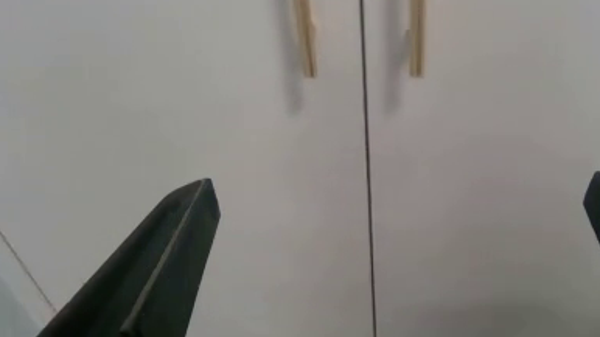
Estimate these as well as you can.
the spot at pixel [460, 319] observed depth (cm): 59
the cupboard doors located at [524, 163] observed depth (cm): 43
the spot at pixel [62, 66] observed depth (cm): 43
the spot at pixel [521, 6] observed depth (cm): 35
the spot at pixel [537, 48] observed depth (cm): 37
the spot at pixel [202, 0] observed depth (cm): 38
